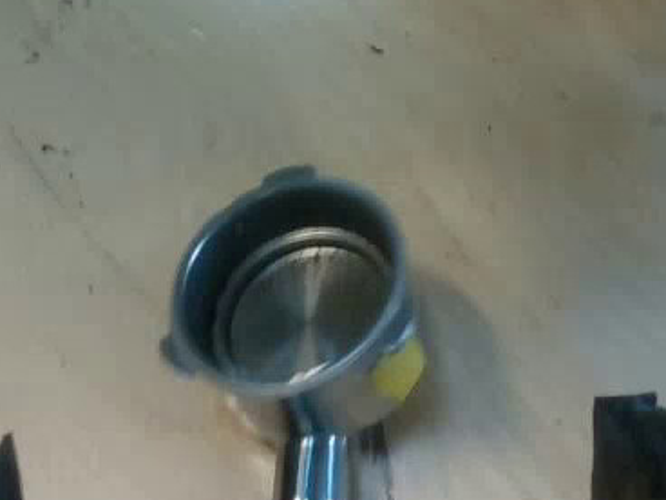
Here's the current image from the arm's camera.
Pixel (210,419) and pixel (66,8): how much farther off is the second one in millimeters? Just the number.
74
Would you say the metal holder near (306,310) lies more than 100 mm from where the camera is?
Yes.
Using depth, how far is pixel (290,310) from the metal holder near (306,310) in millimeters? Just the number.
4
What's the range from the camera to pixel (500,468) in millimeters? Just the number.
274
